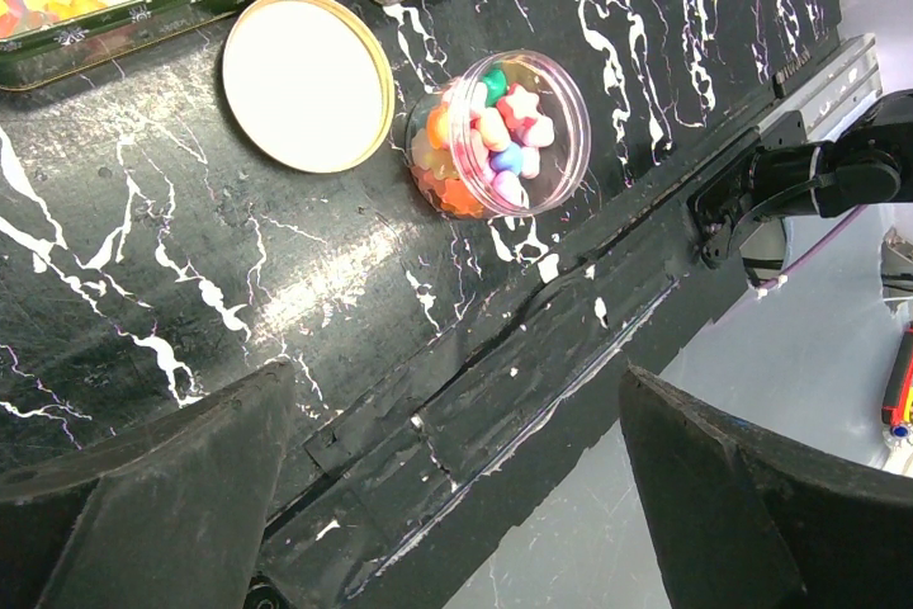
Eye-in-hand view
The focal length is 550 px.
To reach the jar at <497, 130>, the hand has to go right.
The round white lid sits 197 mm from the gripper's fingertips.
The fingertips would draw even with the jar at <497, 130> after a forward move of 177 mm.
